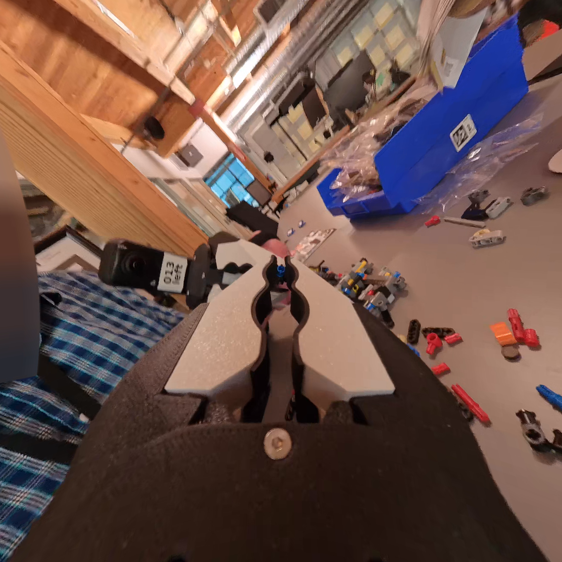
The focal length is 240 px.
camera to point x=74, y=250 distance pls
61.9 centimetres.
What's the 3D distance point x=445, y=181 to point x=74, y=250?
82.8 centimetres.
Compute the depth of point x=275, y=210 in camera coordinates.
211.5 centimetres.
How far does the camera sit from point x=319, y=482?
4.4 centimetres.
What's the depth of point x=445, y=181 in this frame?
33.6 centimetres.
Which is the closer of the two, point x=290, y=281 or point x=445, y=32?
Point x=290, y=281.
